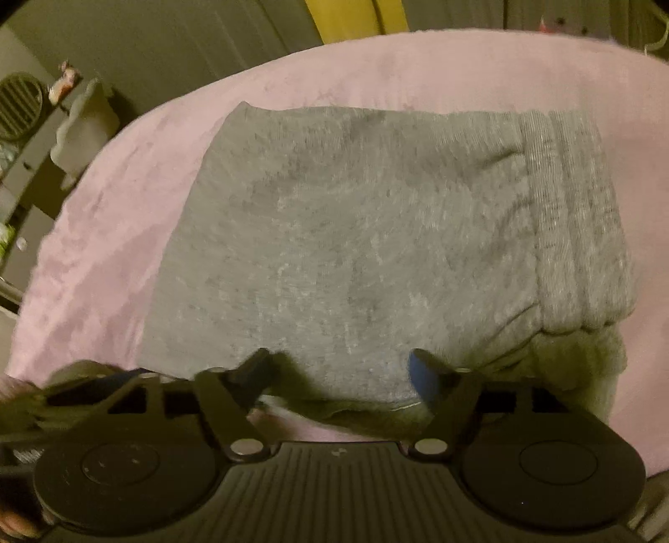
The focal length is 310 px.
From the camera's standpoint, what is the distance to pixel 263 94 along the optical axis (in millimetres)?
408

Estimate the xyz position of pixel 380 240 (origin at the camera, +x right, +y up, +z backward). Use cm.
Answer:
(2.4, 2.3, -17.5)

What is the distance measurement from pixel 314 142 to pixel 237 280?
0.128 meters

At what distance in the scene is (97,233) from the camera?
413 mm

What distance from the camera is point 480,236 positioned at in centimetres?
14.9

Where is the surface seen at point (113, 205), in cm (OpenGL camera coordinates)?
(-39.6, 13.4, -43.1)

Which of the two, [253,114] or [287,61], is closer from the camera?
[253,114]

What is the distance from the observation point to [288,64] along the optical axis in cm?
44.3

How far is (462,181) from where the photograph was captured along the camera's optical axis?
7.09 inches

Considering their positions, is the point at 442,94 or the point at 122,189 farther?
the point at 122,189

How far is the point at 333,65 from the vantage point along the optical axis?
390 mm

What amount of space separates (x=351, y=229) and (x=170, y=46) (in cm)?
143.8

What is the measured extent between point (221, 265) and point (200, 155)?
275 millimetres

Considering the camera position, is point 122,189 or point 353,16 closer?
point 122,189

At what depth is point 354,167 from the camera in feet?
0.711

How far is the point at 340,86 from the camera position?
0.350 metres

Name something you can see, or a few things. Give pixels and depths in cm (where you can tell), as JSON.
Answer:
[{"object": "pink blanket", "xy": [126, 234], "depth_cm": 36.8}, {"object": "ribbed waistband", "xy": [573, 226]}, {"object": "pants", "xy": [351, 242], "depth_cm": 18.2}]

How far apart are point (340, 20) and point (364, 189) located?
1.146 meters
